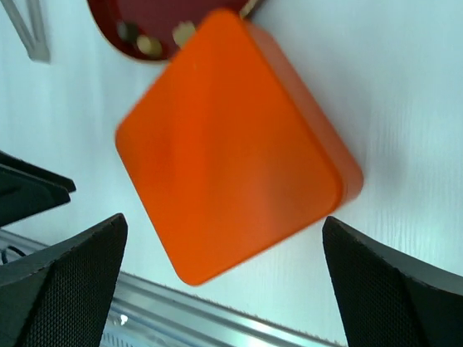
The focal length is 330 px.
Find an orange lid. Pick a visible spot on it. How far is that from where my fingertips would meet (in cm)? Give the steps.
Where the fingertips would meet: pixel (223, 222), depth ≈ 14.9 cm
Orange lid: pixel (236, 162), depth ≈ 25.8 cm
Forward = object depth - fingertip depth = 25.8 - 14.9 = 10.9 cm
Right of the fingertips ≈ 0.9 cm
Down from the fingertips ≈ -3.4 cm
Total distance = sqrt(forward^2 + right^2 + down^2) = sqrt(10.9^2 + 0.9^2 + (-3.4)^2) = 11.5 cm
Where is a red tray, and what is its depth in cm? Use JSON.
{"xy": [157, 7], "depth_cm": 37.0}
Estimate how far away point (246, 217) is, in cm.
25.8
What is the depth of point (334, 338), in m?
0.296
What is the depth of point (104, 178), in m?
0.465
